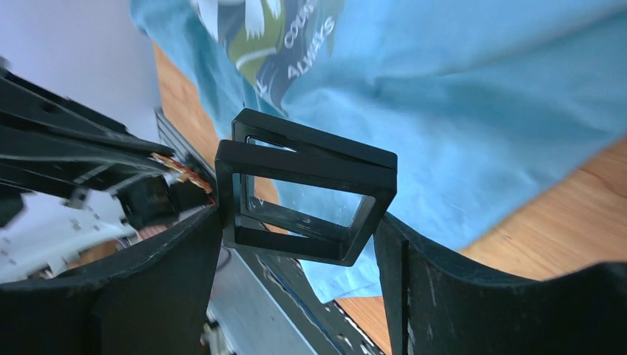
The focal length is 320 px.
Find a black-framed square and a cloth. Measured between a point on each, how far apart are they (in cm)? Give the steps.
Black-framed square: at (321, 160), depth: about 11.3 cm
Cloth: at (475, 85), depth: about 17.3 cm
Offset in the image plane: about 9.7 cm
Depth offset = 17.3 - 11.3 = 6.0 cm
Straight-line distance = sqrt(offset in the image plane^2 + depth offset^2) = sqrt(9.7^2 + 6.0^2) = 11.4 cm
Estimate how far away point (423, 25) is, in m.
0.18
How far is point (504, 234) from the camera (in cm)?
19.4
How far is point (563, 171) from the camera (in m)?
0.15
